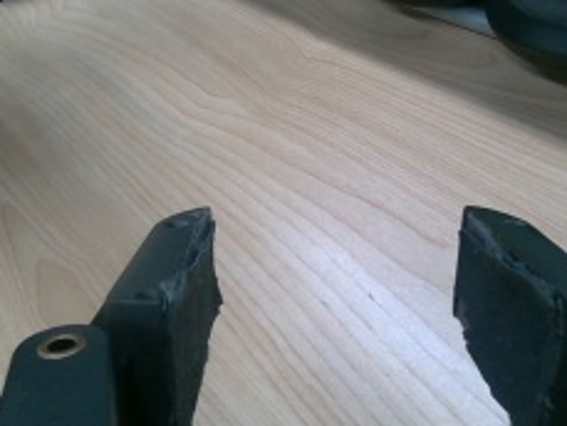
[INFO] the surface at column 125, row 313 observed depth: 6.8cm.
[INFO] lens-to-surface at column 402, row 196 distance: 22.6cm.
[INFO] depth of the surface at column 285, row 107: 28.2cm.
[INFO] camera-to-surface at column 342, row 78 distance: 28.2cm.
[INFO] the surface at column 545, row 154 distance from lens: 21.5cm.
